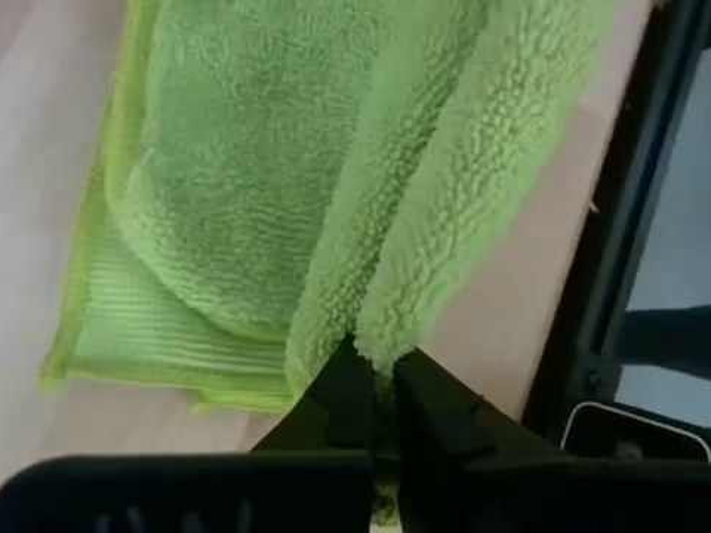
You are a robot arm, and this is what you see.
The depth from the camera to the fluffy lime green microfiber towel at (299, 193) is 13.7 cm.
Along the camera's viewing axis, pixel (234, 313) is 13.0 cm out.
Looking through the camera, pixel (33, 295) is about 11.3 cm away.
